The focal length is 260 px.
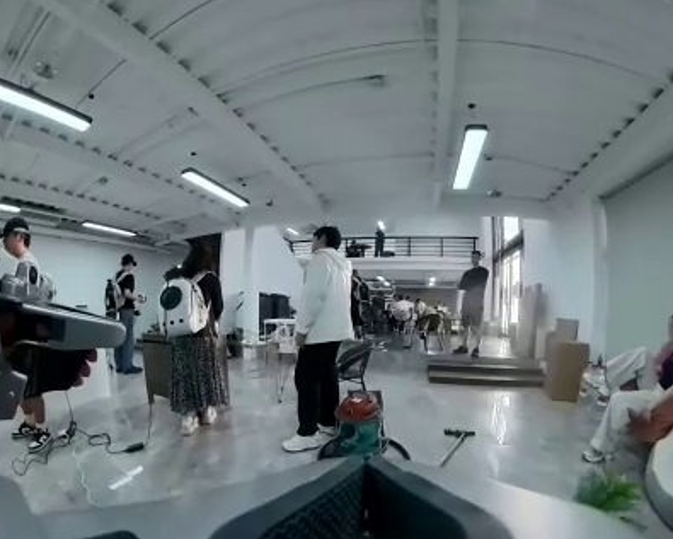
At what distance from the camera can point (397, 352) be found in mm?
4076

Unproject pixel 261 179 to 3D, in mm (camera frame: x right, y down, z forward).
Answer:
(-1102, -1334, 3807)

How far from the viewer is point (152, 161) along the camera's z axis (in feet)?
10.062

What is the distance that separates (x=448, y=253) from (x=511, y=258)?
4.218 feet

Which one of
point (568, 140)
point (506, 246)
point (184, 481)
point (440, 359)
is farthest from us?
point (506, 246)

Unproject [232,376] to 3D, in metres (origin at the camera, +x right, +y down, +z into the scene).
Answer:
(-1.562, 1.497, 3.447)

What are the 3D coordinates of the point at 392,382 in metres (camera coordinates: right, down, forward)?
(0.764, 1.542, 3.221)

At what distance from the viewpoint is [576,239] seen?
8.685 feet

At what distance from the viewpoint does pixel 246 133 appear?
8.574 feet

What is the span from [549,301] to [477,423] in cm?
273.6

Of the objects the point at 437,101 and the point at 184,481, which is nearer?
the point at 184,481

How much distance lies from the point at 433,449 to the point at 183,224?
6.016 metres

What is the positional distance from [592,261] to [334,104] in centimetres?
335.3

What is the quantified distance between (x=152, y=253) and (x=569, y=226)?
812.0 cm

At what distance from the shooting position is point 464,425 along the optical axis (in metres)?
1.822

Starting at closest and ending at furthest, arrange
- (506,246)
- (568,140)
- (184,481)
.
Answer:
(184,481)
(568,140)
(506,246)

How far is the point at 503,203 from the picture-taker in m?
3.625

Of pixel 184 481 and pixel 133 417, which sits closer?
pixel 184 481

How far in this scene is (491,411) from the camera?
2.053 metres

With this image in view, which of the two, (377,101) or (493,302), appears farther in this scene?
(493,302)

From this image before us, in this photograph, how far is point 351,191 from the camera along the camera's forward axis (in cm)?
415.0

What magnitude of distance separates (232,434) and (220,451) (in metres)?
0.267

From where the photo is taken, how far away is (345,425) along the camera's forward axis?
4.579 ft
